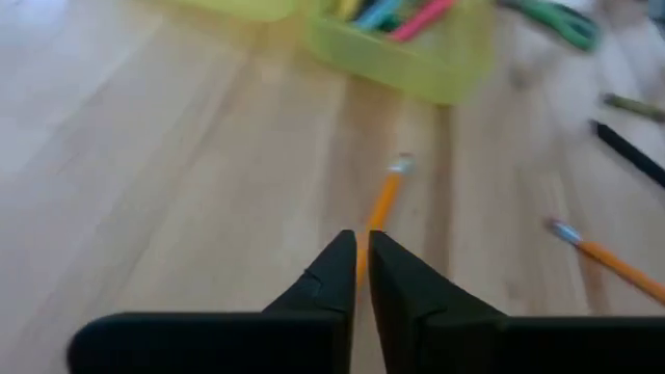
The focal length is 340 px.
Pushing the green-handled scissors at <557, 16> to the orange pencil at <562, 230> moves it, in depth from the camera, closer
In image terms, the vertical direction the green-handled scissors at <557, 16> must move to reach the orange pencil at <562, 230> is down.
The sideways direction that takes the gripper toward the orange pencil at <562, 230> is right.
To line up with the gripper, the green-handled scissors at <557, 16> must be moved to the left in this image.
